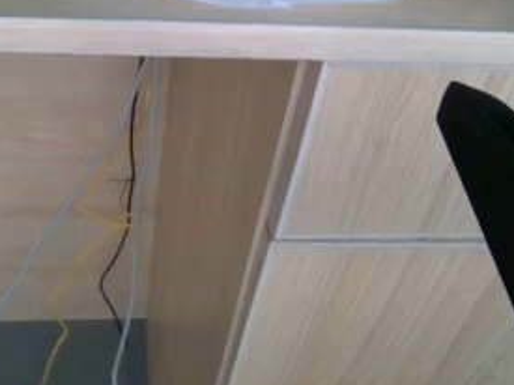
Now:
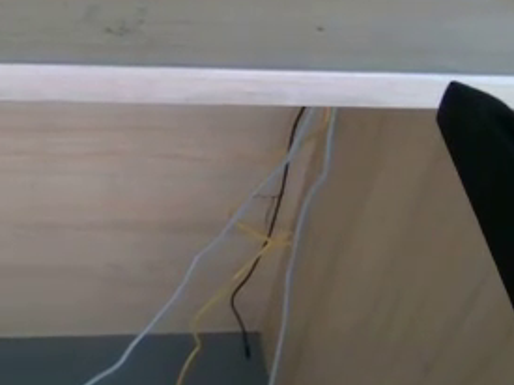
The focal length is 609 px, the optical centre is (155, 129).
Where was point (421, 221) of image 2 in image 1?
[190, 198]
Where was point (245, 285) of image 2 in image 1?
[113, 271]
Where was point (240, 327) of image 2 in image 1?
[112, 315]
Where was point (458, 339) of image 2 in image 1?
[202, 314]
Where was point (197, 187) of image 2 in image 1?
[44, 170]
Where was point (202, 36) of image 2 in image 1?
out of view
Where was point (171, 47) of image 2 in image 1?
out of view
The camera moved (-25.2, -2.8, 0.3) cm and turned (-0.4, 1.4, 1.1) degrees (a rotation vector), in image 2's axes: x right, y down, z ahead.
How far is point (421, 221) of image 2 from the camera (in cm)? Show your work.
Same point in image 1: (190, 198)
Lens distortion: small
Without the rotation = (190, 198) rotated by (0.4, -1.4, -1.1) degrees = (176, 193)
Shift in x = 176 - 421 = -245 px
Pixels from centre = 176 - 155 = 21 px
Depth = (focal length * move right - pixels from centre * move ahead) / shift = (609 * (-25.2) - 21 * 0.3) / (-245) = (-15346.8 - 6.3) / (-245) = -15353.1 / (-245) = 62.7 cm
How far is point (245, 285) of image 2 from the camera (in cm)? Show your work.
Same point in image 1: (113, 271)
Lens distortion: small
Without the rotation = (113, 271) rotated by (0.4, -1.4, -1.1) degrees = (101, 268)
Shift in x = 101 - 245 = -144 px
Pixels from centre = 101 - 155 = -54 px
Depth = (focal length * move right - pixels from centre * move ahead) / shift = (609 * (-25.2) - (-54) * 0.3) / (-144) = (-15346.8 - (-16.2)) / (-144) = -15330.6 / (-144) = 106.5 cm
